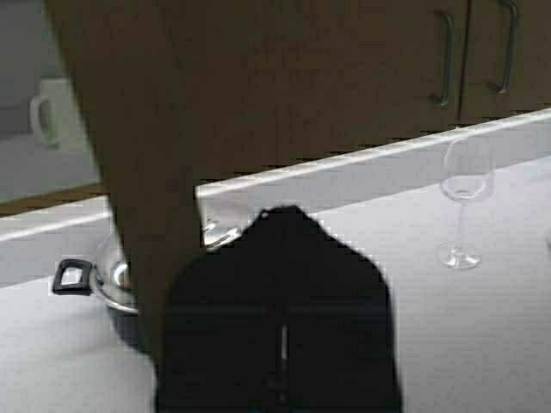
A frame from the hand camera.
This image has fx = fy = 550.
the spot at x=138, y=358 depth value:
799 millimetres
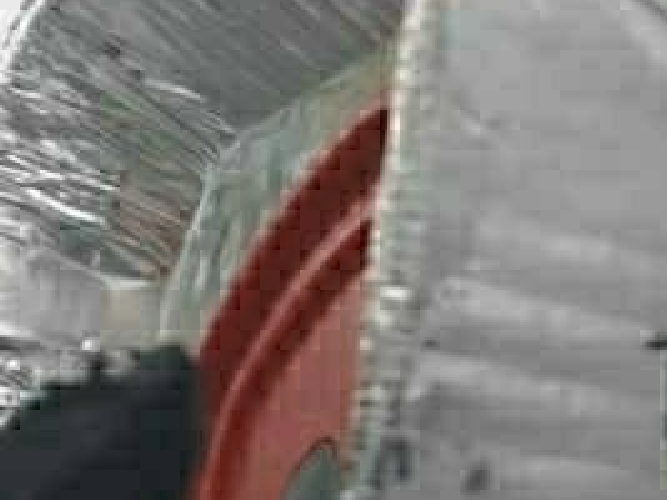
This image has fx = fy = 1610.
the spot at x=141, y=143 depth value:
467 millimetres
